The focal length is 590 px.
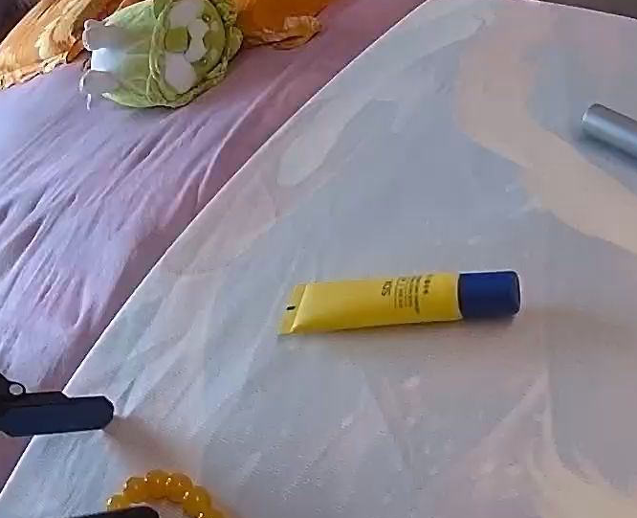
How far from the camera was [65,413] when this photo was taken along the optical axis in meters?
0.247

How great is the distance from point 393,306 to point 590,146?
0.437ft

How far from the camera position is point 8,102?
1.494m

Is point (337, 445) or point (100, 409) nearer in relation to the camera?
point (337, 445)

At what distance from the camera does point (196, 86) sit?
3.062ft

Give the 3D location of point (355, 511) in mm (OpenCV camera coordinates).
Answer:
(11, 88, 191)

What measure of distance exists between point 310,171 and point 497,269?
12.7cm

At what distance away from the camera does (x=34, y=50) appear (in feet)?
4.981

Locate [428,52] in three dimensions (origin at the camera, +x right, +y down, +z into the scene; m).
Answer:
(0.063, -0.136, 0.362)

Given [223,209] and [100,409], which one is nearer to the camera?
[100,409]

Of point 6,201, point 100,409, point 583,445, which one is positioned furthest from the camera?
point 6,201

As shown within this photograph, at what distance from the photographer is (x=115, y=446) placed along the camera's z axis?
0.828 ft

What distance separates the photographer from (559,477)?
0.564 feet

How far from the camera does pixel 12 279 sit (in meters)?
0.855

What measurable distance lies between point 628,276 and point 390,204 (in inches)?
4.61

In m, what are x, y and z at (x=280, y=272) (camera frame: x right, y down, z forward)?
(-0.018, 0.006, 0.278)

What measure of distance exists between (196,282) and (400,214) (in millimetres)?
108

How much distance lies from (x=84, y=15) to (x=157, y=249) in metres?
1.073

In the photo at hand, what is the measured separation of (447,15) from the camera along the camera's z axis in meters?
0.390

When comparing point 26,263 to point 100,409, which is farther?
point 26,263

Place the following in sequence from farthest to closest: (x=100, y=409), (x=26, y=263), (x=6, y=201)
(x=6, y=201)
(x=26, y=263)
(x=100, y=409)

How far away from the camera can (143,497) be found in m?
0.223
